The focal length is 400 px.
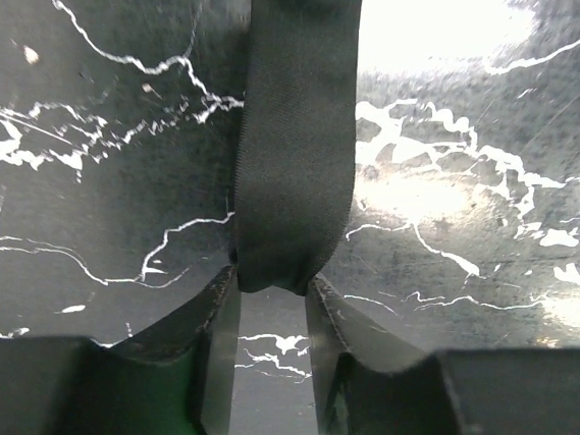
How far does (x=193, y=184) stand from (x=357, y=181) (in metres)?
0.06

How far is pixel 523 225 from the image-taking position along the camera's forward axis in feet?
0.52

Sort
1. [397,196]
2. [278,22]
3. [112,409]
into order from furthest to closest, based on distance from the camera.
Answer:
[397,196]
[278,22]
[112,409]

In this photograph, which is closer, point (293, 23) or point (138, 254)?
point (293, 23)

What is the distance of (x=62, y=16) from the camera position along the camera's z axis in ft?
0.42

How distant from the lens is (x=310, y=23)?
12.9cm

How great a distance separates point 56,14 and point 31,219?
3.03 inches

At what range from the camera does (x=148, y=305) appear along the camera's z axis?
170 mm

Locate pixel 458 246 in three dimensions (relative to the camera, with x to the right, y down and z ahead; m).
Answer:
(0.068, 0.012, 0.162)

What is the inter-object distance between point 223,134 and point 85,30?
0.185 feet

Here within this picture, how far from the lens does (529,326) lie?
178 millimetres

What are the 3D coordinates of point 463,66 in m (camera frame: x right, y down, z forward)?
(0.059, -0.052, 0.138)

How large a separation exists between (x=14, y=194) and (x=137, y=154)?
0.172 ft

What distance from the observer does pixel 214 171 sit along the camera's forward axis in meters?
0.15

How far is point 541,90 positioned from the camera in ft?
0.46

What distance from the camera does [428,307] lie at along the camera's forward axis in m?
0.17

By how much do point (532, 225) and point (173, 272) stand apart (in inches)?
5.79

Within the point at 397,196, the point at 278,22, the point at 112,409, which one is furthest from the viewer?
the point at 397,196

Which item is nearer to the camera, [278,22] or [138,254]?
[278,22]

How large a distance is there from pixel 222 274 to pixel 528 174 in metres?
0.12

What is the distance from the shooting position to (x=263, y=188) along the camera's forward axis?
0.470 ft

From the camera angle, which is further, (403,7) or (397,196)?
(397,196)

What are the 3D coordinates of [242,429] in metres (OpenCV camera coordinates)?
(-0.025, 0.108, 0.199)
